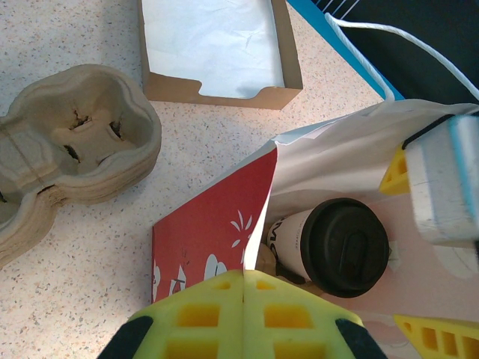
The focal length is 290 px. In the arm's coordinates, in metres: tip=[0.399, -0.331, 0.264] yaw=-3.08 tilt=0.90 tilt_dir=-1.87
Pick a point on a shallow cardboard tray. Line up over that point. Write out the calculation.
Shallow cardboard tray: pixel (173, 91)
Going straight down, the gripper lands at: (169, 284)
Offset right in the image ~ -0.001 m
Offset up in the image ~ 0.221 m
Image right, in the arm's axes = (cos(yaw), sin(yaw)) = (cos(-3.08), sin(-3.08)) = (-0.998, -0.062)
Image up, in the arm's axes = (-sin(yaw), cos(yaw)) = (0.062, -0.998)
Move = offset right * image right + offset up * image up = -0.001 * (-0.998, -0.062) + 0.221 * (0.062, -0.998) = (0.015, -0.220) m
Target = tip + move = (0.399, -0.331) + (0.015, -0.220) = (0.414, -0.551) m
Length of the move = sqrt(0.015**2 + (-0.220)**2) = 0.221 m
Lined up before moving (within 0.02 m)? 0.221 >= 0.02, so no
